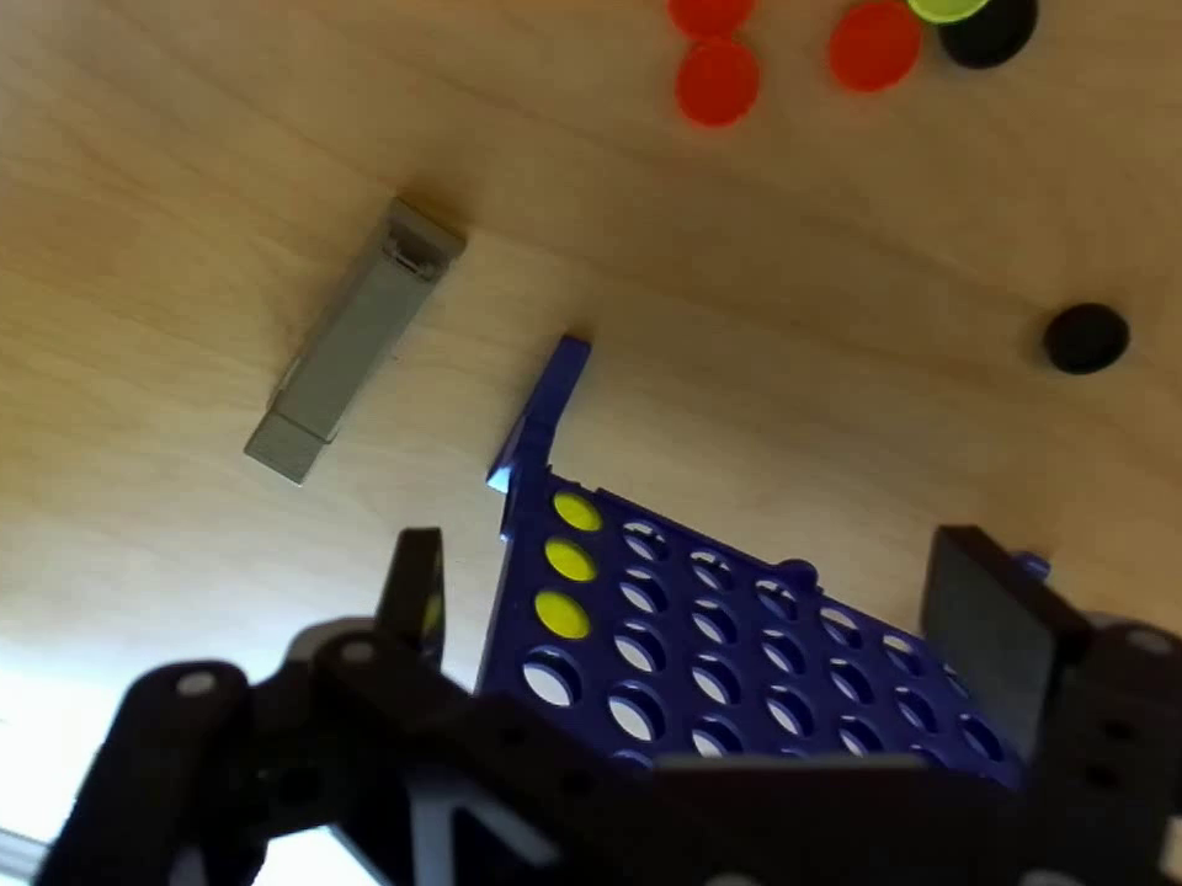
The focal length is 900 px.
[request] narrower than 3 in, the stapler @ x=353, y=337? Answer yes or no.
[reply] yes
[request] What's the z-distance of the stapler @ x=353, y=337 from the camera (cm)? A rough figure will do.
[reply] 39 cm
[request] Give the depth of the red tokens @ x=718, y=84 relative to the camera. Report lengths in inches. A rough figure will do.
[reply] 14 in
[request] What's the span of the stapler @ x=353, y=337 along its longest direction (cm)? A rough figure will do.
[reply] 14 cm
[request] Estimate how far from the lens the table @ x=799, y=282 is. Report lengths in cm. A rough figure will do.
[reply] 39 cm
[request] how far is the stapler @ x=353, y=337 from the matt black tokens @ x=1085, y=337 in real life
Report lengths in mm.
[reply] 313 mm
